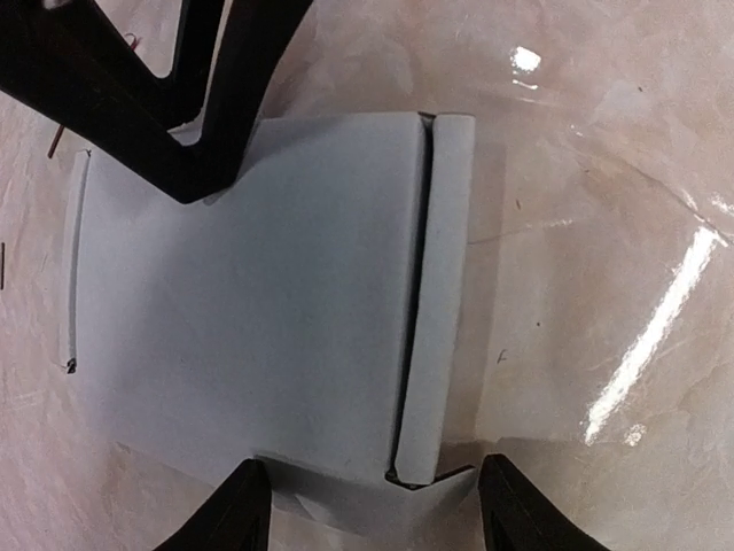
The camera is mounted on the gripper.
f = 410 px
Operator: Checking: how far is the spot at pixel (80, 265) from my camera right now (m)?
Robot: About 0.113 meters.
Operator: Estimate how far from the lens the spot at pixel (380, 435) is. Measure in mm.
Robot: The camera is 82 millimeters from the spot at pixel (380, 435).
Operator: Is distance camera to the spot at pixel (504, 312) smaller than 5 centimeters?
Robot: No.
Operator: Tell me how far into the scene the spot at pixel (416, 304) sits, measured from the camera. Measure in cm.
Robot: I'd estimate 8.2 centimeters.
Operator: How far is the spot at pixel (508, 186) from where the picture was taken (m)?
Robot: Close to 0.099 meters.
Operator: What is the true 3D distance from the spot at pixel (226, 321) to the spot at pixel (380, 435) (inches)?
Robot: Somewhere around 1.8 inches.
